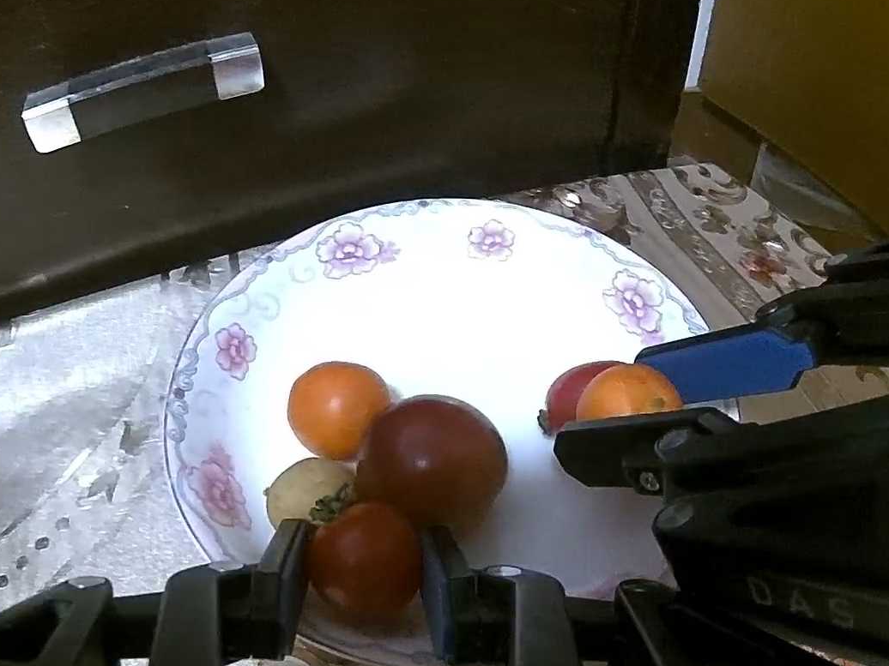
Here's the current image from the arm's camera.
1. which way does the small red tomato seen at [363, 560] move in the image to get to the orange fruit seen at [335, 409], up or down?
up
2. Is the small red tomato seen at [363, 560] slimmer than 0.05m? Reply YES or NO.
YES
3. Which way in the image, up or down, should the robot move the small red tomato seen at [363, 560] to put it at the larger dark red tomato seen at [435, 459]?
up
